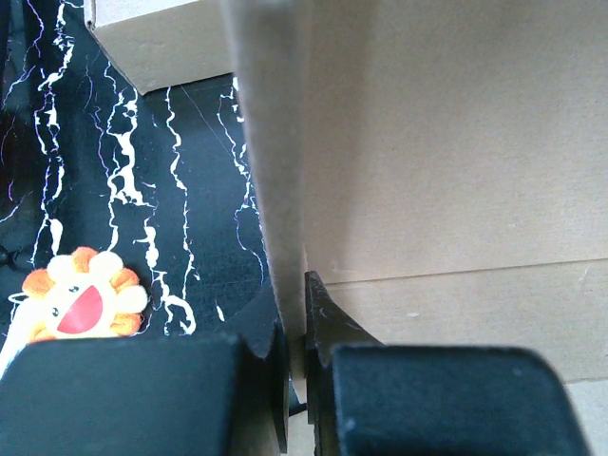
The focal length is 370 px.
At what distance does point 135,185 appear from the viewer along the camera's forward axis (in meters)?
0.258

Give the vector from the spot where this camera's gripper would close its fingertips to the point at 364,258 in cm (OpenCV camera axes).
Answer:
(3.1, -0.6, 3.6)

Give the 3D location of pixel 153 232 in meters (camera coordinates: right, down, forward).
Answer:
(-0.101, 0.001, 0.245)

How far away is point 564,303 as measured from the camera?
0.194m

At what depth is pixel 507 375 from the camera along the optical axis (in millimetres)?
32

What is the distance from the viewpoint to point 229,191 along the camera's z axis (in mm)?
248

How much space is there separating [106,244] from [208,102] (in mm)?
124

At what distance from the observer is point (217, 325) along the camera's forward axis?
8.8 centimetres

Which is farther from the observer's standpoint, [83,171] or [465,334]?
[83,171]

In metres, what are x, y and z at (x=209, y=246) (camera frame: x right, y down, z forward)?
(-0.061, 0.010, 0.237)

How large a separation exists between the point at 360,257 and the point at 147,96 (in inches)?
8.38

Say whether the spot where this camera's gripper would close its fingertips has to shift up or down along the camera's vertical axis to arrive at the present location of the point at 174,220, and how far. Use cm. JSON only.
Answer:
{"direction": "up", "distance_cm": 2.6}

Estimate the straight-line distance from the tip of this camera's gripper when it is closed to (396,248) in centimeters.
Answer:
5.5

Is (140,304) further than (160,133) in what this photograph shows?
No

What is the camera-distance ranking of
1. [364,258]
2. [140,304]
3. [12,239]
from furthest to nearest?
[12,239], [140,304], [364,258]

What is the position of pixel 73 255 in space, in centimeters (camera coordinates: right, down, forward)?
(-14.0, 1.4, 22.2)

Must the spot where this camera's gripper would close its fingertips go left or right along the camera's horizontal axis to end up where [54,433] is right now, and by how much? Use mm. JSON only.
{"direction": "left", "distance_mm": 18}

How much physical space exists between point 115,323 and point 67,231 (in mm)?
83

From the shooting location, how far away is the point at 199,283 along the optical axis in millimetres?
230

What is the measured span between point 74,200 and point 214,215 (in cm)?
10.5

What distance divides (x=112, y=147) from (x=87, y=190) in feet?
0.119

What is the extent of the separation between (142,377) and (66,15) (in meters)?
0.402

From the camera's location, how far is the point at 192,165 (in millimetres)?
258

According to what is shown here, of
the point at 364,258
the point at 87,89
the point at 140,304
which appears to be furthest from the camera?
the point at 87,89

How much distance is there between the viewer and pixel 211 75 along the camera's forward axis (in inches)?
10.94

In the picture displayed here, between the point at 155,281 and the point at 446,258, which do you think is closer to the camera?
the point at 446,258

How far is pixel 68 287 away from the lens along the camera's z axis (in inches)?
8.37
